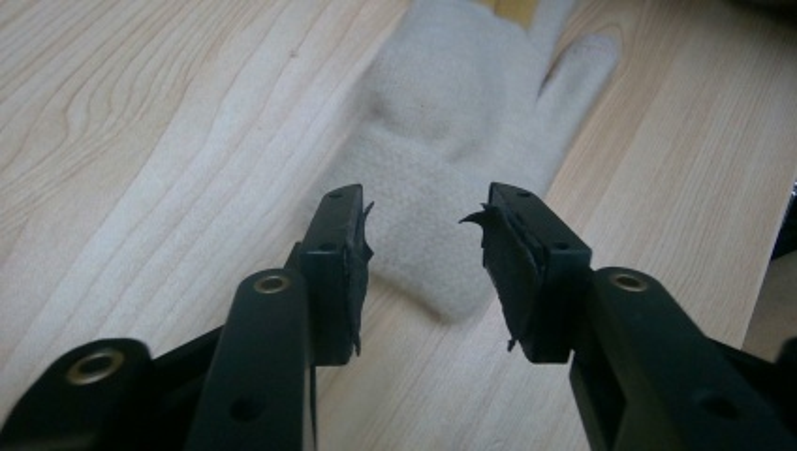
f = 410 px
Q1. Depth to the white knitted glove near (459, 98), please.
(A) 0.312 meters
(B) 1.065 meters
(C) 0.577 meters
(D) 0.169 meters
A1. (D)

